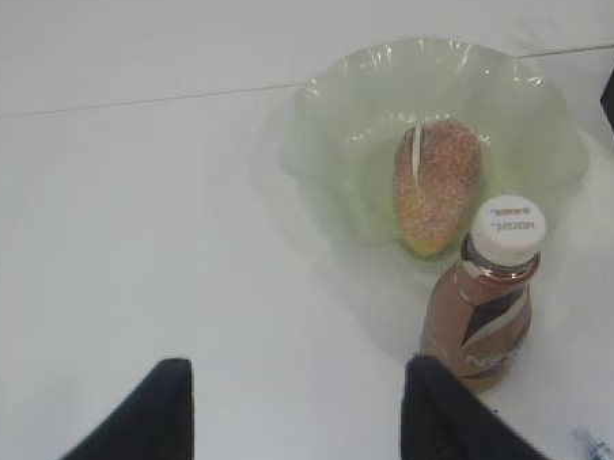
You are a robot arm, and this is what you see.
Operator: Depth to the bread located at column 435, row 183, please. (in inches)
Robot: The depth is 18.2 in.
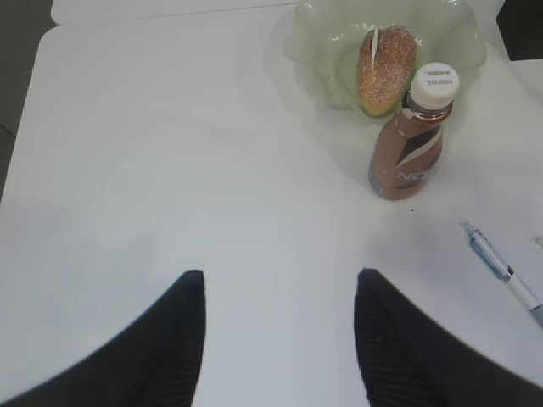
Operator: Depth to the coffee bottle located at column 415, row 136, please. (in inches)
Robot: The depth is 13.4 in.
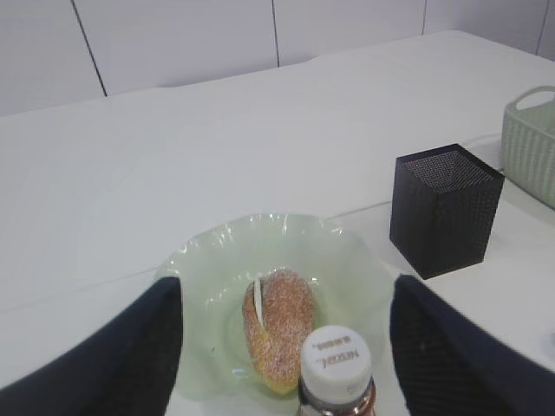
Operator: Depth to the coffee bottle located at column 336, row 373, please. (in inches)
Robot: The depth is 7.3 in.
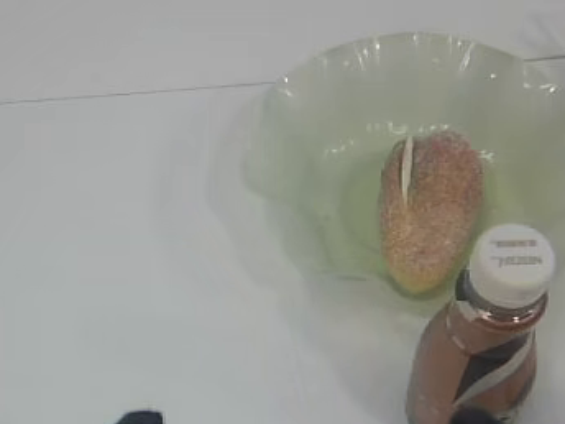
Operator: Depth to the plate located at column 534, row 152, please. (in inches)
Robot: The depth is 20.9 in.
